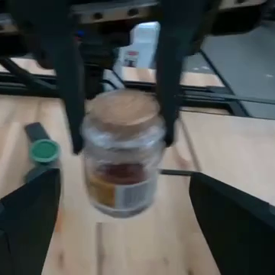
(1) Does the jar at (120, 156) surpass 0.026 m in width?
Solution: yep
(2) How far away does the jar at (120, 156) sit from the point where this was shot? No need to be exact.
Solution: 11 cm
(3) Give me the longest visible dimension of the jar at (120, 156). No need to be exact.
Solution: 7 cm
